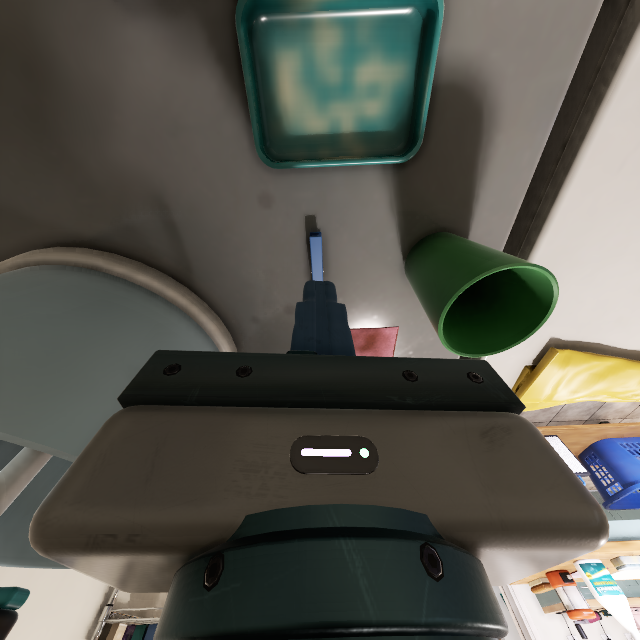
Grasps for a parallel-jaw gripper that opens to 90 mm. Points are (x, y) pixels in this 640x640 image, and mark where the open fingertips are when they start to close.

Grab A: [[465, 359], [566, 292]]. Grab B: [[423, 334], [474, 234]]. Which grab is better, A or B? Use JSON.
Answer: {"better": "B", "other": "misses"}

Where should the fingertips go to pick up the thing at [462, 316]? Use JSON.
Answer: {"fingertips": [[425, 331], [527, 247]]}

